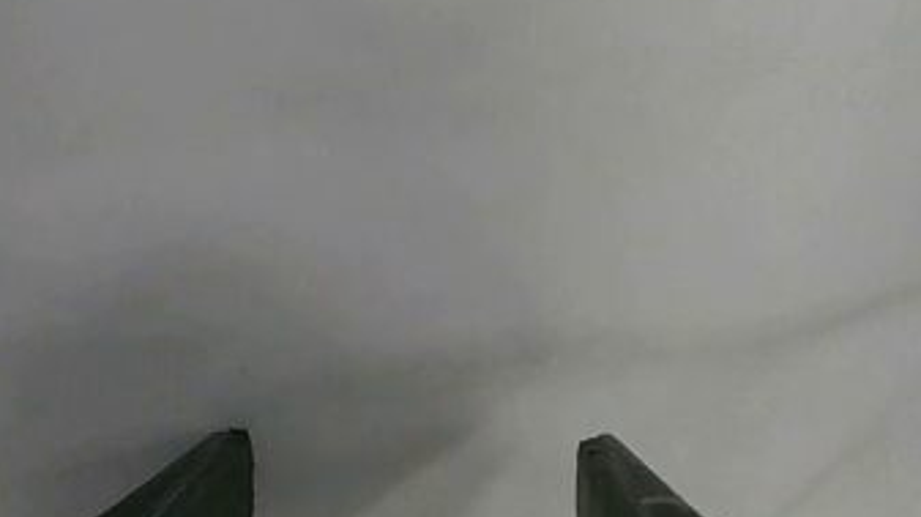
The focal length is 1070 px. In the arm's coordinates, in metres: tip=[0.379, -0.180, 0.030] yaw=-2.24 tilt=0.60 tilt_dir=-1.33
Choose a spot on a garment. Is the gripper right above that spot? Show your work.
Garment: at (427, 69)
Where the gripper would land: (382, 419)
Gap right in the image ≈ 0.007 m
Gap up in the image ≈ 0.051 m
Image right, in the arm's axes = (cos(yaw), sin(yaw)) = (cos(-2.24), sin(-2.24)) = (-0.620, -0.784)
Image up, in the arm's axes = (-sin(yaw), cos(yaw)) = (0.784, -0.620)
Move = gap right · image right + gap up · image up = 0.007 · (-0.620, -0.784) + 0.051 · (0.784, -0.620) = (0.036, -0.037) m
New position = tip + move = (0.379, -0.180) + (0.036, -0.037) = (0.415, -0.217) m
Length of the move = √(0.036² + (-0.037)²) = 0.052 m
Lined up (within 0.02 m)? 0.052 ≥ 0.02, so no
